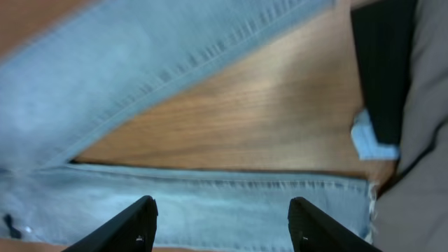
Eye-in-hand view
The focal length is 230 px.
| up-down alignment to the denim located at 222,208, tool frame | 8.4in down. |
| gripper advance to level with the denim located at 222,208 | 8.4in. |
